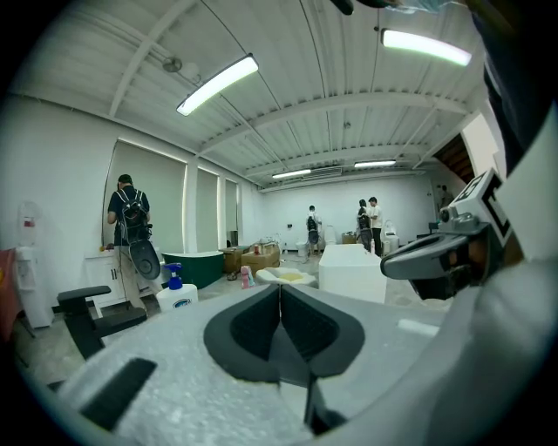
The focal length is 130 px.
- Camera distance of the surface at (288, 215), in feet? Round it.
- approx. 16 feet
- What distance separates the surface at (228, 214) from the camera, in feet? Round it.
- approx. 13 feet
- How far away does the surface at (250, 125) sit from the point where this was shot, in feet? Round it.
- approx. 6 feet
